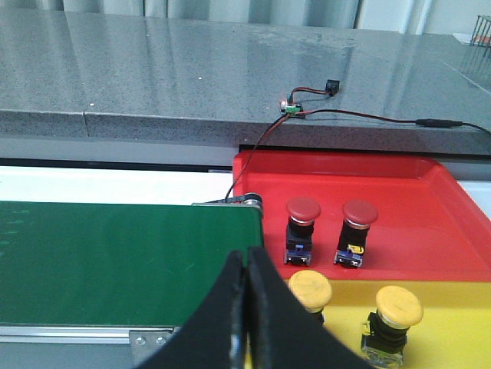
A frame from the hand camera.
- A mislabeled point sits on the yellow button located at x=397, y=304 although it was supposed to mark the red button located at x=304, y=209. Is the mistake an offset to the left or right?
- right
- When the red button located at x=304, y=209 is spotted after the yellow button located at x=397, y=304 during a straight side-to-side glance across the photo, toward which side, left or right, is the glance moving?
- left
- To centre the red tray located at x=430, y=234 in view, should the wrist camera pan left or right?
- right
- If the camera turned away from the red tray located at x=430, y=234 by mistake, from which edge of the view would the red tray located at x=430, y=234 leave, right or left?
- right
